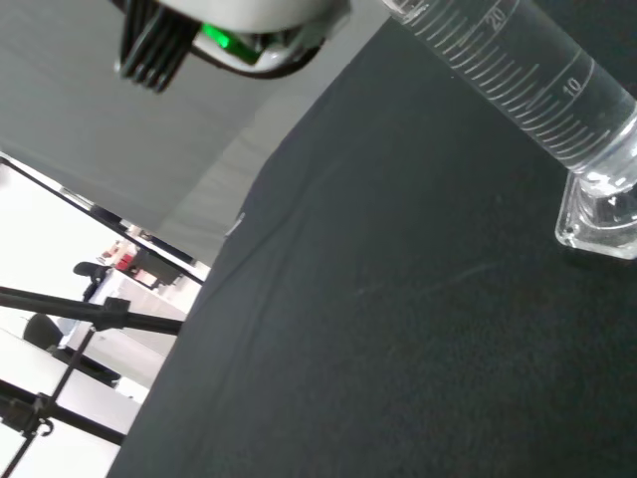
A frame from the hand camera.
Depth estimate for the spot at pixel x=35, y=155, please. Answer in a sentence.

Measured from the camera, the spot at pixel x=35, y=155 is 192.2 cm away.

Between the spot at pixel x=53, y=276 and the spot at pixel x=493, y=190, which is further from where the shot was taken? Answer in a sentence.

Seen from the camera, of the spot at pixel x=493, y=190 and the spot at pixel x=53, y=276 the further one is the spot at pixel x=53, y=276.

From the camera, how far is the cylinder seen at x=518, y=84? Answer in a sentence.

From where the picture was taken, the cylinder seen at x=518, y=84 is about 16.3 cm away.

